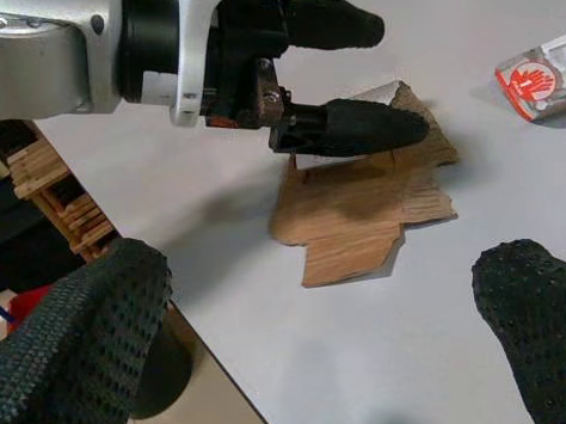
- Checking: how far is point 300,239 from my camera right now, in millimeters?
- roughly 238 millimeters
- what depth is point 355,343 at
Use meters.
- roughly 0.19 meters
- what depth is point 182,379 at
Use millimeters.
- roughly 1047 millimeters
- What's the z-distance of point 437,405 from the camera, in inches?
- roughly 6 inches
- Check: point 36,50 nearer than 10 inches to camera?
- yes
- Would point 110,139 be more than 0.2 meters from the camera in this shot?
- yes
